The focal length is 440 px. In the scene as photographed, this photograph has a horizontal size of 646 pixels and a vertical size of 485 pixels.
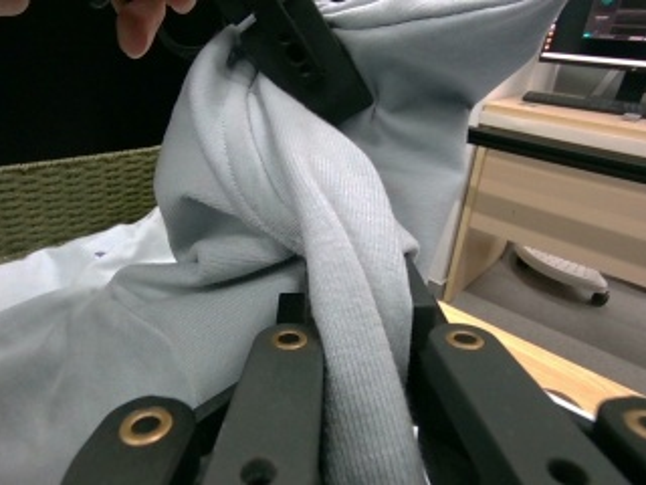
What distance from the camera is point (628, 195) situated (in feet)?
3.947

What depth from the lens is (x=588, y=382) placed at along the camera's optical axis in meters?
0.468

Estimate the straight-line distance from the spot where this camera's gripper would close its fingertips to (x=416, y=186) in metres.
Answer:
0.051

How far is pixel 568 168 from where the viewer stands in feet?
4.201

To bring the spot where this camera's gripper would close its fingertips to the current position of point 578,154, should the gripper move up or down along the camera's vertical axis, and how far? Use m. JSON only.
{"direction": "up", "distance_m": 0.200}

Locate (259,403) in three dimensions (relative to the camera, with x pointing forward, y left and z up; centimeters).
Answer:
(6.1, 0.9, -2.2)

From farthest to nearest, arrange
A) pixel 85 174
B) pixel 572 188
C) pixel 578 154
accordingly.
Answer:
pixel 572 188
pixel 578 154
pixel 85 174

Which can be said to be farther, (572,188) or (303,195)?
(572,188)

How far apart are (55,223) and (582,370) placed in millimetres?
664

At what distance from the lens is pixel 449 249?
159.1 cm

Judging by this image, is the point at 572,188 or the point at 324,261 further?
the point at 572,188

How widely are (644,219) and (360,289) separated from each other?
1414 mm

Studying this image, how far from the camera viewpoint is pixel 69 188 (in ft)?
1.867

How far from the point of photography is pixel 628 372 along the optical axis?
1378mm

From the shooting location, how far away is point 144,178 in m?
0.640

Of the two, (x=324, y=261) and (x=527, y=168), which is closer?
(x=324, y=261)

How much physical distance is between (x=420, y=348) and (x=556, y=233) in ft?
4.782

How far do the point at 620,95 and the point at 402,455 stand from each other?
184.1cm

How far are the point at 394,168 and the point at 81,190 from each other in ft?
1.824

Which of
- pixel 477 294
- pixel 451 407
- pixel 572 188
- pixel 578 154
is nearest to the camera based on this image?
pixel 451 407

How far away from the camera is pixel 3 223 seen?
52.4 cm

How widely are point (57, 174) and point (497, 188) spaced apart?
4.163ft

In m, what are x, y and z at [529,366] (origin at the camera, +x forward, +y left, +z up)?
(0.484, -0.227, -0.136)

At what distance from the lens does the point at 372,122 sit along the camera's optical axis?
0.484ft

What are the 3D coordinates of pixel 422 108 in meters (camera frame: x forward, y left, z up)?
(0.142, -0.032, 0.043)

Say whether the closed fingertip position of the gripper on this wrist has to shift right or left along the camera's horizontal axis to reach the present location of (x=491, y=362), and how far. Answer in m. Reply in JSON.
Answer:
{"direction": "right", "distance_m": 0.020}

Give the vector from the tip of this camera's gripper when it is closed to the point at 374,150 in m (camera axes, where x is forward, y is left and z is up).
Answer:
(0.039, -0.011, 0.038)
